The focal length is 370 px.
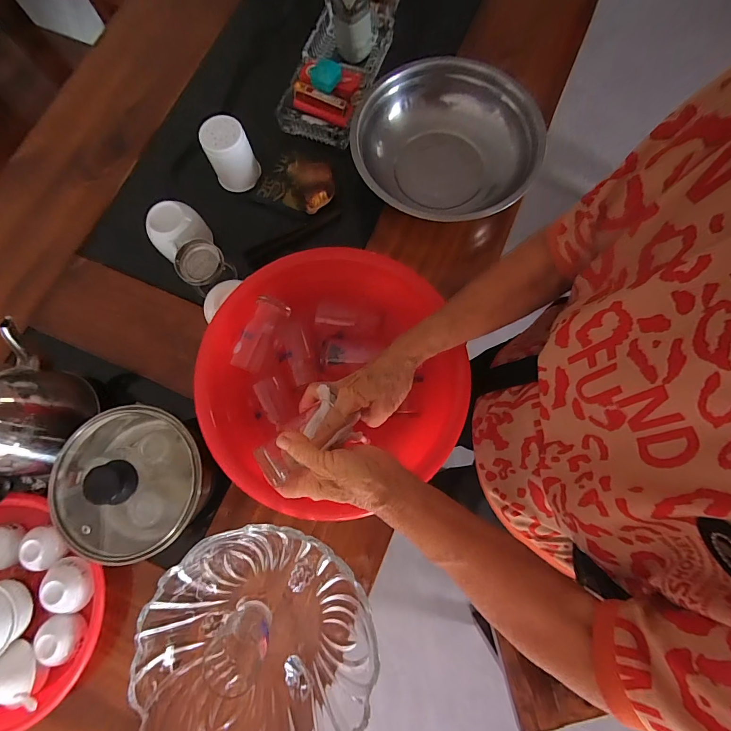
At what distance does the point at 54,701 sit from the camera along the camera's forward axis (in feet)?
1.38

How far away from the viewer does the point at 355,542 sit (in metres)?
0.49

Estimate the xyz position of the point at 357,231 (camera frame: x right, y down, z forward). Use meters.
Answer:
(-0.013, -0.204, 0.570)

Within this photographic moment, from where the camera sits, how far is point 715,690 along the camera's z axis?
0.615 feet

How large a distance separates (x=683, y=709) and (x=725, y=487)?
0.12m

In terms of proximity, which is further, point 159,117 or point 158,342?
point 159,117

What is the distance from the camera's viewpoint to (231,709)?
393 mm

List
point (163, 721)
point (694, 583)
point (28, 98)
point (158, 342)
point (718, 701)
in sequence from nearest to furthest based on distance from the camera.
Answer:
point (718, 701), point (694, 583), point (163, 721), point (158, 342), point (28, 98)

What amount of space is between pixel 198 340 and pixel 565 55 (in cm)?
77.1

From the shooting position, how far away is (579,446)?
30.6cm

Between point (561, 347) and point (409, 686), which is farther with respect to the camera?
point (409, 686)

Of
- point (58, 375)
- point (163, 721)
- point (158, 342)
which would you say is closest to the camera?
point (163, 721)

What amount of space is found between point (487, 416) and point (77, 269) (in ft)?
2.01

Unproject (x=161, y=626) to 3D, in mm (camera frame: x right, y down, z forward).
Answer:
(-211, 270, 387)

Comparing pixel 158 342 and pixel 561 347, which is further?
pixel 158 342

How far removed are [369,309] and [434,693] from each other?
1208 millimetres

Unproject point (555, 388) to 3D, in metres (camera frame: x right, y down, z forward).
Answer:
(0.163, 0.020, 0.322)

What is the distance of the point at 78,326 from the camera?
1.760 ft

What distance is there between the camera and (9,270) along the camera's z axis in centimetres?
56.0

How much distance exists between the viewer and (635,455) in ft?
0.82

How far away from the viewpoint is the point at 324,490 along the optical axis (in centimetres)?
33.1

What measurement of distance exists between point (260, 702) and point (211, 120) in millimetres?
725

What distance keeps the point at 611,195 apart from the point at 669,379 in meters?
0.15
